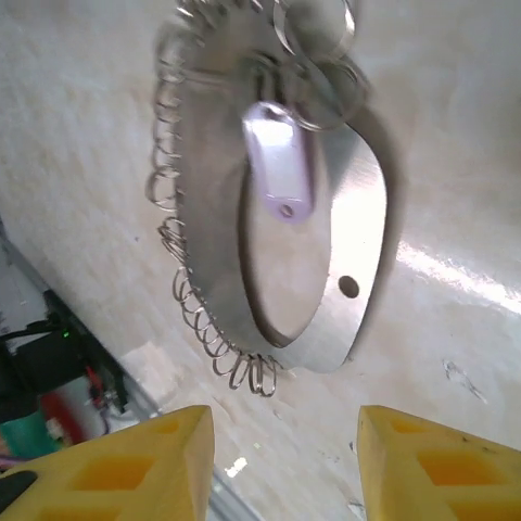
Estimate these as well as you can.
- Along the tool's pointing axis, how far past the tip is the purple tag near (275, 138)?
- 8.5 cm
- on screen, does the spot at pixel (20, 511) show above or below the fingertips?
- Below
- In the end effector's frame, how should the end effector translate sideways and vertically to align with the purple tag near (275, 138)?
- Left 0.3 cm, up 4.7 cm
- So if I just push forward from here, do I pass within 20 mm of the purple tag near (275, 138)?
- Nope
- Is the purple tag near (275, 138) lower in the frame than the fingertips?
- Nope
